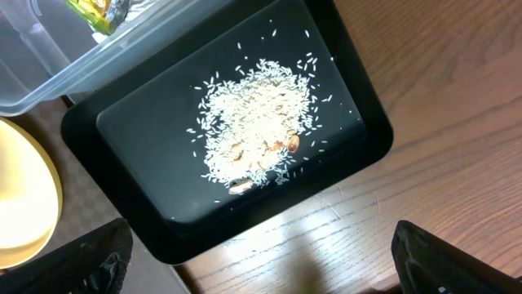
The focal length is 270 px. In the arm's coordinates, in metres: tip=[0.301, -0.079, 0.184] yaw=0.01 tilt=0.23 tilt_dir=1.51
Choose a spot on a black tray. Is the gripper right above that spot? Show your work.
Black tray: at (127, 139)
Going straight down, the gripper lands at: (256, 143)
Offset right in the picture ≈ -0.138 m
Offset up in the picture ≈ 0.002 m
Picture right, in the arm's axes = (cos(yaw), sin(yaw)) = (cos(0.01), sin(0.01)) = (1.000, 0.010)
Picture up, in the arm's axes = (-sin(yaw), cos(yaw)) = (-0.010, 1.000)
Move = offset right · picture right + offset up · picture up = -0.138 · (1.000, 0.010) + 0.002 · (-0.010, 1.000) = (-0.138, 0.001) m
Goal = tip + move = (0.301, -0.079) + (-0.138, 0.001) = (0.163, -0.078) m
Length of the move = √((-0.138)² + 0.001²) = 0.138 m
Lined up (within 0.02 m)? 0.138 ≥ 0.02, so no
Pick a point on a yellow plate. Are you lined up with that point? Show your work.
Yellow plate: at (29, 180)
Going straight down, the gripper lands at: (256, 143)
Offset right in the picture ≈ -0.253 m
Offset up in the picture ≈ -0.044 m
Picture right, in the arm's axes = (cos(yaw), sin(yaw)) = (cos(0.01), sin(0.01)) = (1.000, 0.010)
Picture up, in the arm's axes = (-sin(yaw), cos(yaw)) = (-0.010, 1.000)
Move = offset right · picture right + offset up · picture up = -0.253 · (1.000, 0.010) + (-0.044) · (-0.010, 1.000) = (-0.253, -0.047) m
Goal = tip + move = (0.301, -0.079) + (-0.253, -0.047) = (0.048, -0.126) m
Length of the move = √((-0.253)² + (-0.047)²) = 0.257 m
Lined up (within 0.02 m)? 0.257 ≥ 0.02, so no
